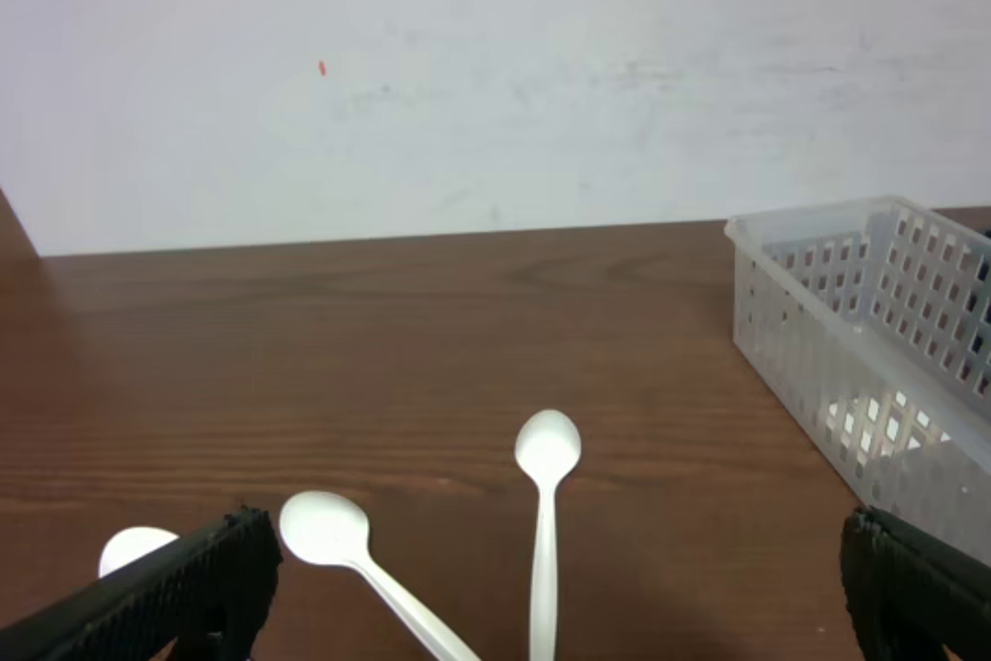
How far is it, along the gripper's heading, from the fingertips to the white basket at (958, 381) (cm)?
Approx. 23.0 centimeters.
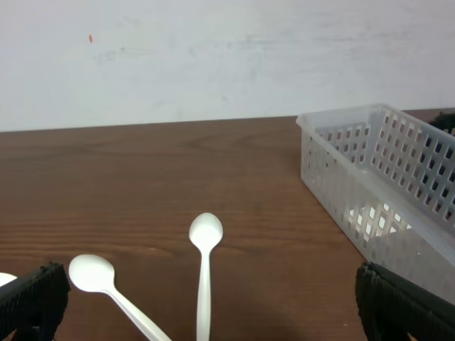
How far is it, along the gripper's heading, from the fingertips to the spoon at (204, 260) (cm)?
Approx. 16.7 centimeters.
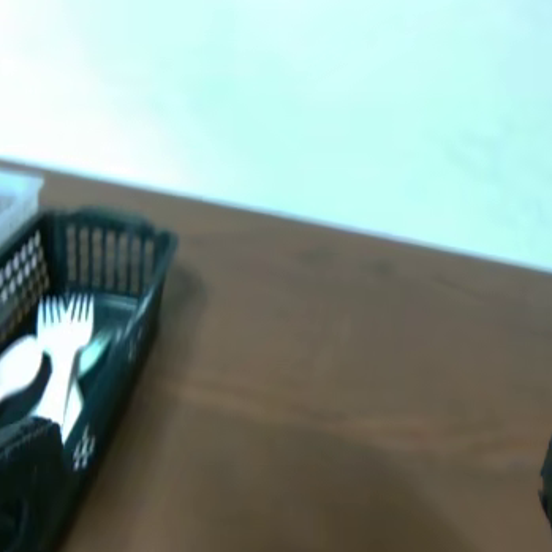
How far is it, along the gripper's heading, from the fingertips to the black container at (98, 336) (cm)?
Approx. 31.1 centimeters.
